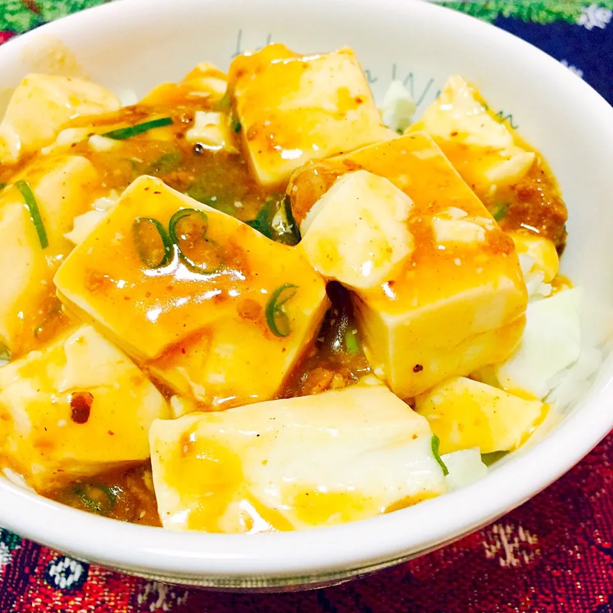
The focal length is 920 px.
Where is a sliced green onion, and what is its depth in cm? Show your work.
Location: (137, 129)
Edge pixels: (102, 135), (172, 119)
Size in pixels = √((172 - 102)² + (135 - 119)²) = 72 px
Actual size ≈ 1.3 cm
Distance = focal length × actual size / size in pixels = 920 × 1.3 / 72 = 16.6 cm
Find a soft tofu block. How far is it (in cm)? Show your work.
Location: (294, 463)
Edge pixels: (153, 476), (431, 448)
Size in pixels = √((431 - 153)² + (476 - 448)²) = 279 px
Actual size ≈ 4.0 cm
Distance = focal length × actual size / size in pixels = 920 × 4.0 / 279 = 13.2 cm
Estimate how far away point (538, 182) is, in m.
0.169
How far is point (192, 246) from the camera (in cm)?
14.3
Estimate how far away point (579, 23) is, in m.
0.223
